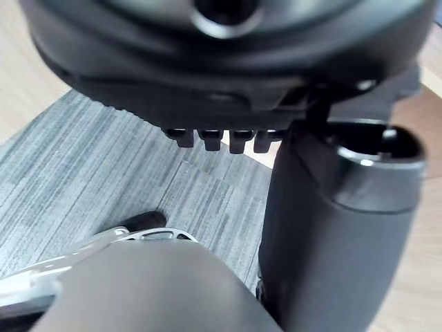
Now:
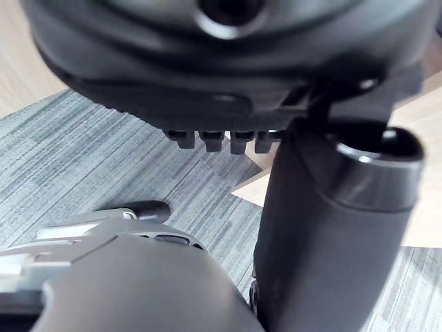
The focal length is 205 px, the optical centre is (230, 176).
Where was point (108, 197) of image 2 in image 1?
[101, 220]
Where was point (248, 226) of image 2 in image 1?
[245, 214]
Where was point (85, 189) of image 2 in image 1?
[75, 218]
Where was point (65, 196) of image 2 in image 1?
[57, 230]
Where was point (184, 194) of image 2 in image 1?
[175, 199]
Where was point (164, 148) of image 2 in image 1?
[142, 158]
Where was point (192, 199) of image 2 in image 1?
[184, 201]
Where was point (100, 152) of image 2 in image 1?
[80, 178]
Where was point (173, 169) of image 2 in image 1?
[158, 176]
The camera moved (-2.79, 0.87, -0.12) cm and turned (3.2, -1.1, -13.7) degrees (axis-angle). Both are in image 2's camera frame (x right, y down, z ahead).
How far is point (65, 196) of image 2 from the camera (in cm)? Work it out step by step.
Match in image 1: (57, 230)
Lens distortion: small
Without the rotation = (57, 230) rotated by (-3.2, 1.1, 13.7) degrees = (53, 199)
Disparity in x = 53 − 65 = -12 px
Pixels from centre = 53 − 230 = -177 px
Depth = (focal length × move right − pixels from centre × move ahead) ÷ disparity = (205 × (-2.79) − (-177) × (-0.12)) ÷ (-12) = (-571.95 − 21.24) ÷ (-12) = -593.19 ÷ (-12) = 49.4 cm
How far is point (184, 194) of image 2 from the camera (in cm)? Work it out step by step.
Match in image 1: (175, 199)
Lens distortion: small
Without the rotation = (175, 199) rotated by (-3.2, 1.1, 13.7) degrees = (174, 197)
Disparity in x = 174 − 184 = -10 px
Pixels from centre = 174 − 230 = -56 px
Depth = (focal length × move right − pixels from centre × move ahead) ÷ disparity = (205 × (-2.79) − (-56) × (-0.12)) ÷ (-10) = (-571.95 − 6.72) ÷ (-10) = -578.67 ÷ (-10) = 57.9 cm
